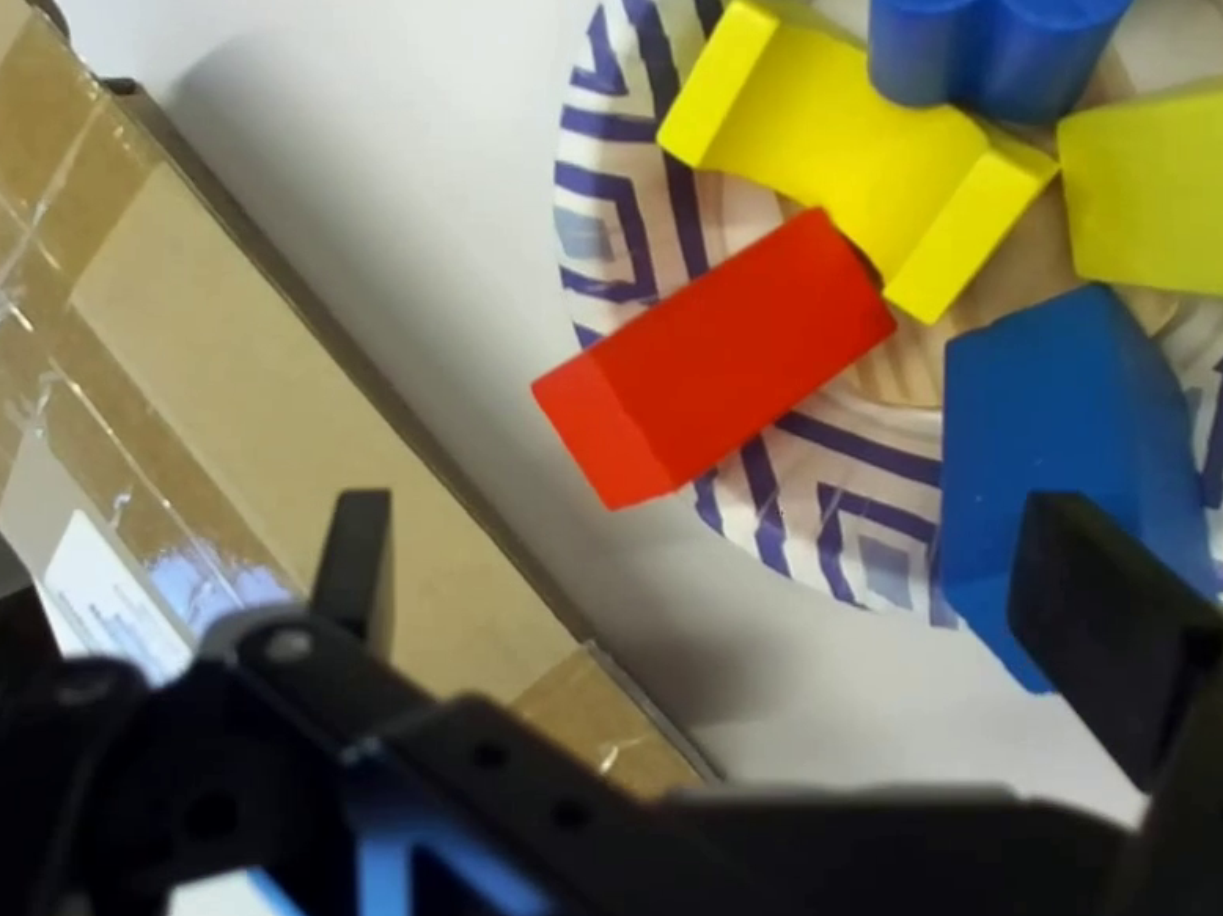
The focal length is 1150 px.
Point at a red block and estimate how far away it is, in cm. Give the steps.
Location: (672, 393)
Edge pixels: (574, 456), (867, 270)
Span in the image = sqrt((867 - 574)^2 + (456 - 270)^2) = 347 px
Actual span: about 6.3 cm
Distance = focal length * actual span / span in the image = 1150 * 6.3 / 347 = 20.9 cm
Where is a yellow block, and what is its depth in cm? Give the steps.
Location: (923, 181)
Edge pixels: (698, 60), (995, 245)
Span in the image = sqrt((995 - 698)^2 + (245 - 60)^2) = 350 px
Actual span: about 5.8 cm
Distance = focal length * actual span / span in the image = 1150 * 5.8 / 350 = 19.1 cm
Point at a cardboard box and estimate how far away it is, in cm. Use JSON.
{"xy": [154, 404], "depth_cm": 26.9}
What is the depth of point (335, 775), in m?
0.10
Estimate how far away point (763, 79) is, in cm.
20.0
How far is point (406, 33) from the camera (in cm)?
28.1
